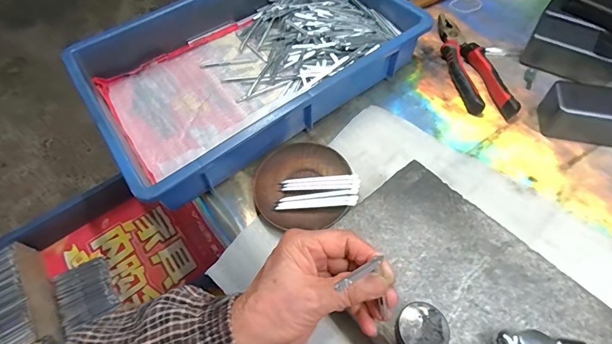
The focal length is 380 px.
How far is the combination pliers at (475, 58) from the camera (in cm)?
54.2
